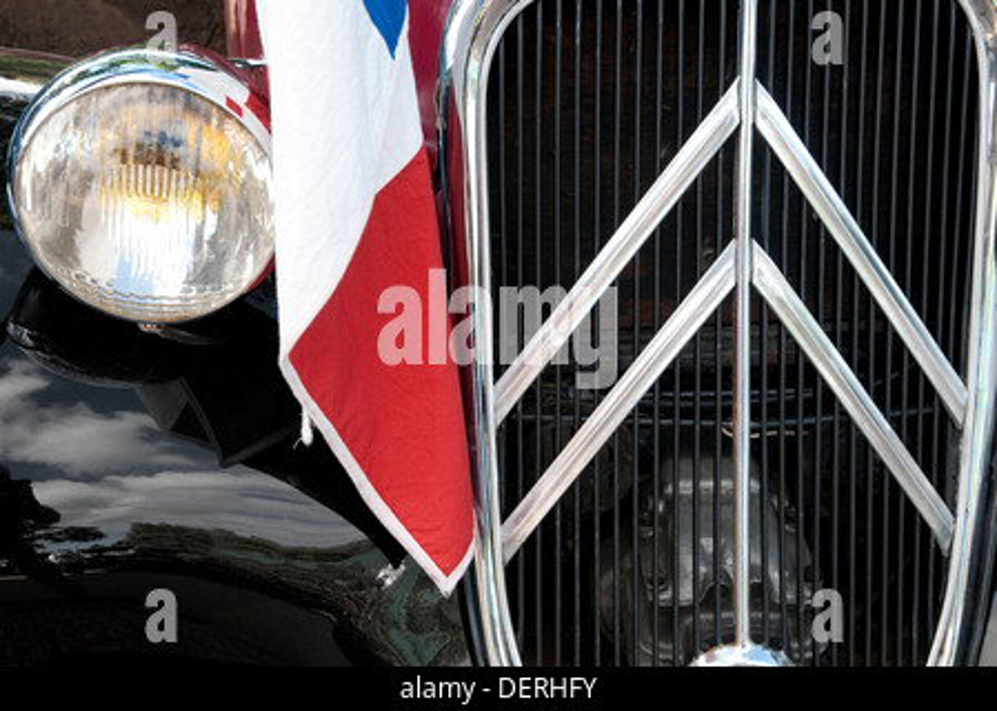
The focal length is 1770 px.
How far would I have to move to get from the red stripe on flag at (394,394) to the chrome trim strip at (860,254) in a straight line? Straight line: 1.2 feet.
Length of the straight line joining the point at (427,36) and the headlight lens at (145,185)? Around 0.9 feet, point to point.
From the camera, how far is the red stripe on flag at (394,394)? Roughly 4.2 feet.
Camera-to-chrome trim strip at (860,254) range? About 4.4 feet.
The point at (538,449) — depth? The depth is 4.5 feet.
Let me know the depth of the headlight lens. The depth is 4.0 feet.
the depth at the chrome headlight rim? Its depth is about 4.0 feet.
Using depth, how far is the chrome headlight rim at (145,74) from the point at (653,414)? They're about 1.5 feet apart.
